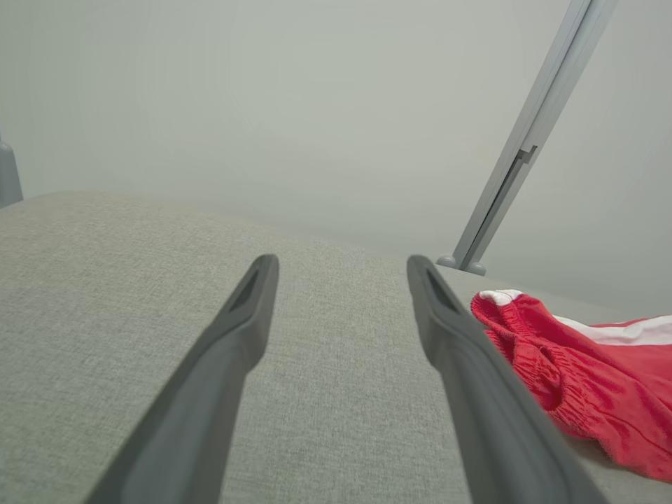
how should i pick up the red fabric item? pinch a raised fold and lift gently
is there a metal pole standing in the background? yes, there is
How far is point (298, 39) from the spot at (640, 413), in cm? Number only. 64.1
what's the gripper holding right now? nothing, it's empty
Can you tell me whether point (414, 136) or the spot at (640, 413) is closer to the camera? spot at (640, 413)
